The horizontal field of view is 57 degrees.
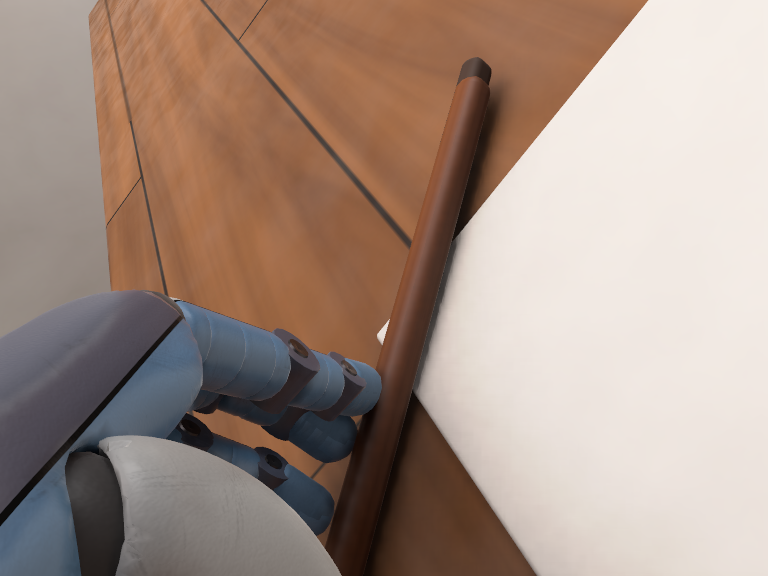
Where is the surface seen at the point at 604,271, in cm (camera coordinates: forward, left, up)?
(16.0, -5.0, 0.4)

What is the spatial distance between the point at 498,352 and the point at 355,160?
0.414 ft

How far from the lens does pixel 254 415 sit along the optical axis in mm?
171

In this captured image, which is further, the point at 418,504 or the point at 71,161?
the point at 71,161

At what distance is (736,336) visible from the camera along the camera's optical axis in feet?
0.432

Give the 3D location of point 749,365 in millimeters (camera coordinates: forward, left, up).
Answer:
(128, -65, -14)

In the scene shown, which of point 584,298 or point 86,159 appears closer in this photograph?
point 584,298

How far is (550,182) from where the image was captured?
0.611ft

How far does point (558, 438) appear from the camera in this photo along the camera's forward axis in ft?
0.491

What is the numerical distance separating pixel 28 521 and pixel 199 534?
0.018 meters

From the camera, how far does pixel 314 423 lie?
0.178 m

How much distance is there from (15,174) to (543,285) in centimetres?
163.5

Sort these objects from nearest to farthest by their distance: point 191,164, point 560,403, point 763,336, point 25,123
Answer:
point 763,336
point 560,403
point 191,164
point 25,123

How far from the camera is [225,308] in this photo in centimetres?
29.8

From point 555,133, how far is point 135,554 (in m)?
0.156

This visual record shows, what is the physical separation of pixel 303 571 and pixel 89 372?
3.6 cm

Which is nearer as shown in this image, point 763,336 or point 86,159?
point 763,336

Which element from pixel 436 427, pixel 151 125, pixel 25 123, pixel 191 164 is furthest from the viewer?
pixel 25 123

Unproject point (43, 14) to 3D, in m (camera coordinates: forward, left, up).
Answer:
(1.423, 0.679, 0.545)

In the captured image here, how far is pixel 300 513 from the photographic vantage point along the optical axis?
0.556 feet

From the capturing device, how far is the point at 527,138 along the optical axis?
0.674 feet

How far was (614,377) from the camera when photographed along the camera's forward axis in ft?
0.480

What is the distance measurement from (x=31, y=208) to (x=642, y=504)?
5.595ft
